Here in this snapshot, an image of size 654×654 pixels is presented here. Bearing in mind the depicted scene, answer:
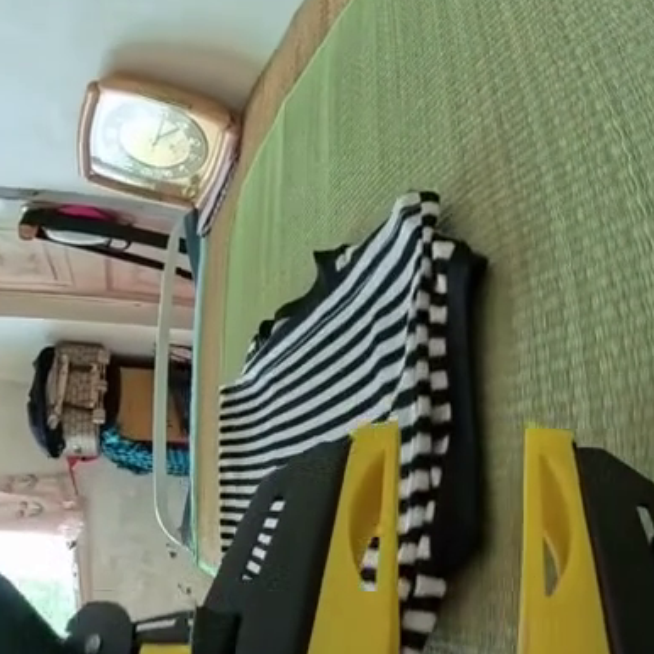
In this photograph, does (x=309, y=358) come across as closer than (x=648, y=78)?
No

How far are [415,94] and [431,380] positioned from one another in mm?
323

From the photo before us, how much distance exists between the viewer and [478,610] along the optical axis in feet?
0.806

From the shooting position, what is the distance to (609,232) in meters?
0.223

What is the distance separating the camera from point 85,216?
1774 mm

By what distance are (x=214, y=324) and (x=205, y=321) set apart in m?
0.156

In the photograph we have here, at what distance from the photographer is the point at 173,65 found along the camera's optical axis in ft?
3.962

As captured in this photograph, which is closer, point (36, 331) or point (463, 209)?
point (463, 209)

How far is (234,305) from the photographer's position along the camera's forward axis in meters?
1.085

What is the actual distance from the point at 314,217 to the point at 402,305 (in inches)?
13.49

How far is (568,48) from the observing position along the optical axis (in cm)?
27.5

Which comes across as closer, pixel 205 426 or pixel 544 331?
pixel 544 331

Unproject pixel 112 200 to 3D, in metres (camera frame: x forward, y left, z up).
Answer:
(1.730, 0.805, 0.486)

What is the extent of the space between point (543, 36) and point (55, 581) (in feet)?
14.569

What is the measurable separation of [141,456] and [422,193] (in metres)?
3.336

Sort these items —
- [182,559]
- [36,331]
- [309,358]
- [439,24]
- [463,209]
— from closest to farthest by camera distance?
1. [463,209]
2. [439,24]
3. [309,358]
4. [36,331]
5. [182,559]

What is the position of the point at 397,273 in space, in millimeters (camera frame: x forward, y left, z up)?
(384, -55, 43)

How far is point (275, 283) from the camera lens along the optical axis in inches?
31.93

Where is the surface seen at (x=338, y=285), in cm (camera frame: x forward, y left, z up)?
(52.3, -1.1, 4.5)

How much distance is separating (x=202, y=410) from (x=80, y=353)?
2.091 metres

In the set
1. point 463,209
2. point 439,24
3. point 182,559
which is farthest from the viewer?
point 182,559

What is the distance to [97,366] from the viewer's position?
118.13 inches

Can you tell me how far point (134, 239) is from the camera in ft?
6.022
